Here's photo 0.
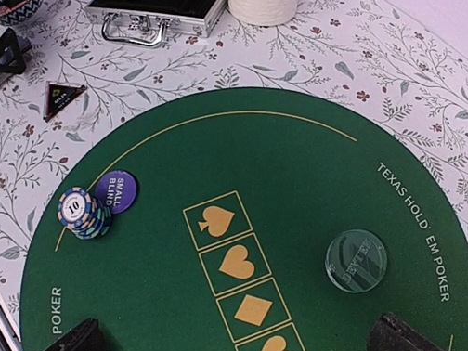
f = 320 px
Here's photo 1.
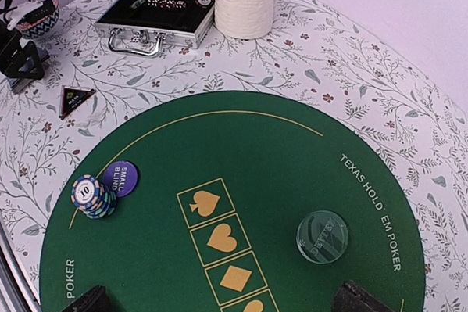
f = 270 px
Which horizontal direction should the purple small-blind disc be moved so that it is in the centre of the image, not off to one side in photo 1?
Right
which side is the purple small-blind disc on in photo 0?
Left
